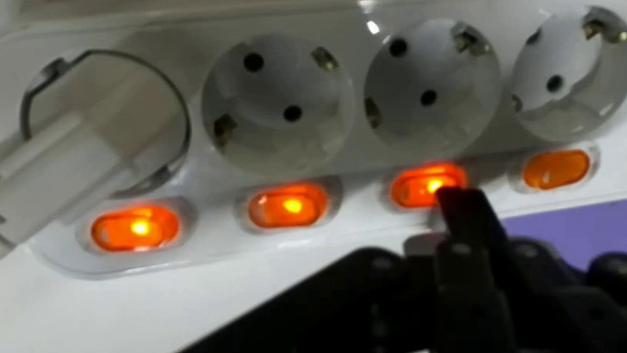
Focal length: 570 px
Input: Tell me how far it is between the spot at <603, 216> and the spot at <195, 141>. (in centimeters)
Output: ~17.4 cm.
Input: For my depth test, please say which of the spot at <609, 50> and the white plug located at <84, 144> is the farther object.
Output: The spot at <609, 50>.
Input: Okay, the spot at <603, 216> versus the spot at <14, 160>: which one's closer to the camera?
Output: The spot at <14, 160>.
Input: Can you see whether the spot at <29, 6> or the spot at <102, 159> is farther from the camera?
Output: The spot at <29, 6>.
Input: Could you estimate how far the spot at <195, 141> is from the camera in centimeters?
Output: ~14.9 cm.
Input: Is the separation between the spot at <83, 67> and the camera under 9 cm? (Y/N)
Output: N.
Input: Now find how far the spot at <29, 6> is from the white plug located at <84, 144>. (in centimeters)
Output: ~6.6 cm.
